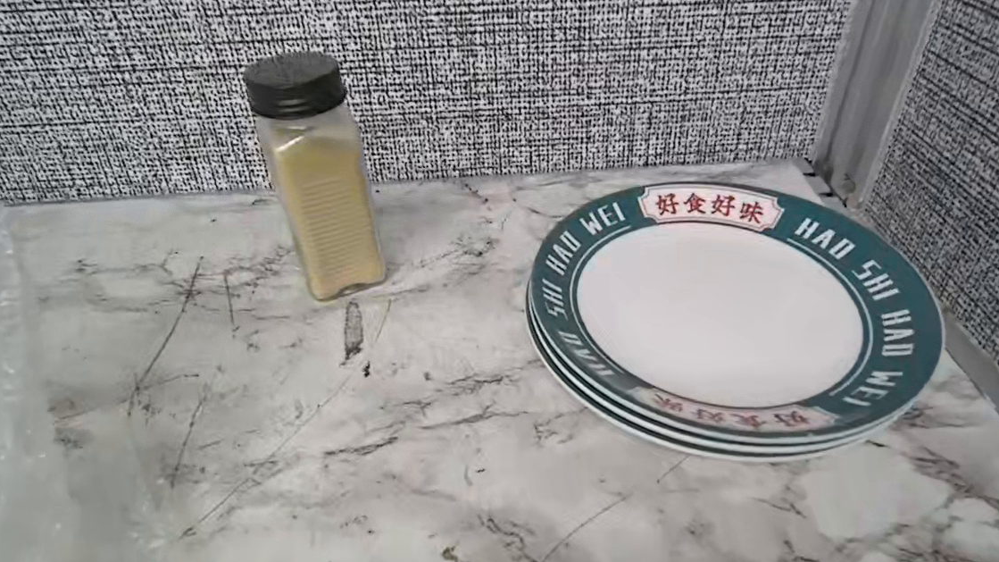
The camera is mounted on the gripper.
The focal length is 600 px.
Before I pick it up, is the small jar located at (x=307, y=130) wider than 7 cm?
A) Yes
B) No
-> B
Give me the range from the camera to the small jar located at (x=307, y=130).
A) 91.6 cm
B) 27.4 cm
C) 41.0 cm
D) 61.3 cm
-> B
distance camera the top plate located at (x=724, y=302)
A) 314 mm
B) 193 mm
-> A
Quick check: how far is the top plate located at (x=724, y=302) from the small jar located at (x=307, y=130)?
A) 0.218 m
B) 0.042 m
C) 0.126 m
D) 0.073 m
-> A
